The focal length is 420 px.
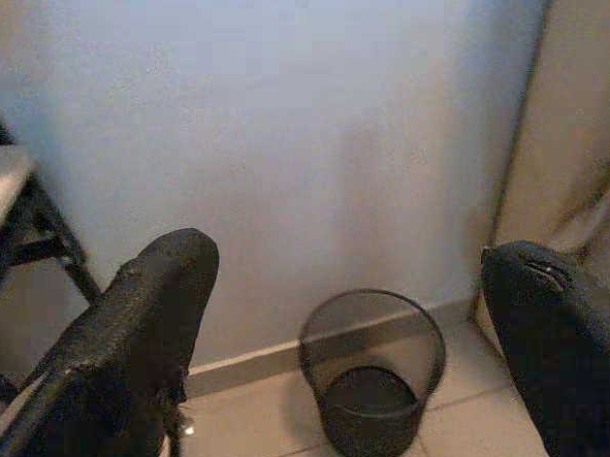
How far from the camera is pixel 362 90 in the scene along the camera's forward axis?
0.612m

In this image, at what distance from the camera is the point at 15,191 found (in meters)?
0.455

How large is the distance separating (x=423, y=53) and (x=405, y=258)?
0.393 m

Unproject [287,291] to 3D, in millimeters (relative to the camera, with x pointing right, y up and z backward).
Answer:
(-33, -121, -818)

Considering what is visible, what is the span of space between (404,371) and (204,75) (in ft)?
2.280

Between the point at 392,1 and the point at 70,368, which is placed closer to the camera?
the point at 70,368

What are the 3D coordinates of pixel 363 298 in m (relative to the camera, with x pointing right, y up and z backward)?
(0.120, -0.143, -0.857)

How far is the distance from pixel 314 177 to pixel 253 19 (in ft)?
0.827

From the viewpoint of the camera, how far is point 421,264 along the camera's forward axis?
0.855 m

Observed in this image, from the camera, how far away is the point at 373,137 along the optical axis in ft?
2.169

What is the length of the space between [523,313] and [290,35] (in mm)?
539

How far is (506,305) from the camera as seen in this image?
0.088 m

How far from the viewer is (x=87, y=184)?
591 millimetres

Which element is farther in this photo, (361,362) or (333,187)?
(361,362)

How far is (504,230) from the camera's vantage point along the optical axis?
0.823 m

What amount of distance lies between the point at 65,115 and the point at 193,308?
1.806 feet

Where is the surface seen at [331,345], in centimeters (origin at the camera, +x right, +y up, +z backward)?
(5.8, -24.7, -89.8)

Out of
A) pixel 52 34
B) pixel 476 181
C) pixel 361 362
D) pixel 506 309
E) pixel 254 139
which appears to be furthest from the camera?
pixel 361 362

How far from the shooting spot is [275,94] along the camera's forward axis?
1.921 ft

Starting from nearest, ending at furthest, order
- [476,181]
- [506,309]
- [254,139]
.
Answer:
[506,309]
[254,139]
[476,181]

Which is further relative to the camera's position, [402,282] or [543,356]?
[402,282]

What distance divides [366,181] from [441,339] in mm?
329

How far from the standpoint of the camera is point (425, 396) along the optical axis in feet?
2.385
